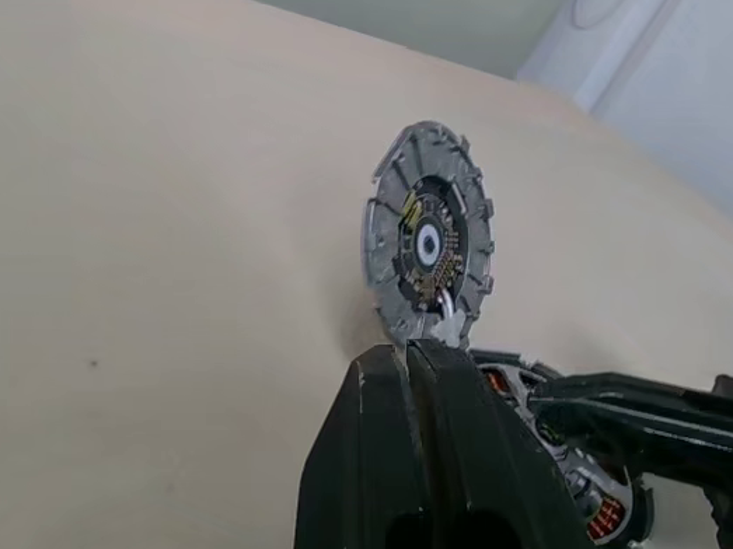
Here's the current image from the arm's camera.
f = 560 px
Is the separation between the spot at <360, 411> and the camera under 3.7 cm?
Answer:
no
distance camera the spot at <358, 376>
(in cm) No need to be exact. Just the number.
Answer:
8
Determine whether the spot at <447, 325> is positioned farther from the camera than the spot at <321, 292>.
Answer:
no
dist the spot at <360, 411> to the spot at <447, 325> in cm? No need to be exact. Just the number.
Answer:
14
